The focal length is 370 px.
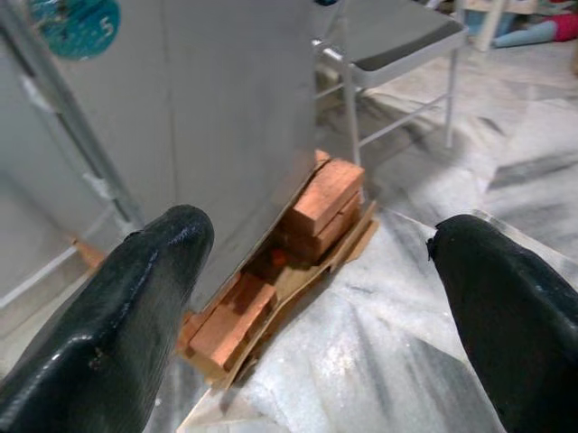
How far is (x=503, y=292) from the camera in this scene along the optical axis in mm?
72

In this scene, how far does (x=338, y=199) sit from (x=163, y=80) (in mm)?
523

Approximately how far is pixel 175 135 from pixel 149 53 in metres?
0.10

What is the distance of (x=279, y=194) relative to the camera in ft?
2.40

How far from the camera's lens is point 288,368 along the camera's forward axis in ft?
2.53

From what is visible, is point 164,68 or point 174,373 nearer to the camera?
point 164,68

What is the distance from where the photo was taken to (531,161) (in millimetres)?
1107

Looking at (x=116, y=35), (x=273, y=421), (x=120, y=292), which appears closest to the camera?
(x=120, y=292)

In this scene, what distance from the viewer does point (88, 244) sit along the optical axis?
73.7cm

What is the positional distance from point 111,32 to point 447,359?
2.679ft

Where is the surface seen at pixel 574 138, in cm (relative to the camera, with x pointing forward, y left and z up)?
(115.7, -91.4, 24.0)

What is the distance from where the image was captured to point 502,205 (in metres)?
1.01

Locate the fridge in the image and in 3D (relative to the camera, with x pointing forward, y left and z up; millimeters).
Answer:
[226, 118], at (491, 84, 128)

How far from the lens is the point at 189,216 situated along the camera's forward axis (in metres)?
0.09

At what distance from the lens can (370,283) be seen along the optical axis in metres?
0.88

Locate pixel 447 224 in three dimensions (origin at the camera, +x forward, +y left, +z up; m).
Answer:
(0.099, -0.043, -0.003)

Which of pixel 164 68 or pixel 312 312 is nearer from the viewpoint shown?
pixel 164 68

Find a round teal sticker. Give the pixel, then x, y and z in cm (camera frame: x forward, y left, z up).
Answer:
(76, 25), at (28.8, 16.9, 14.9)

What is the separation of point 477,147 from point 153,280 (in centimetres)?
128.0
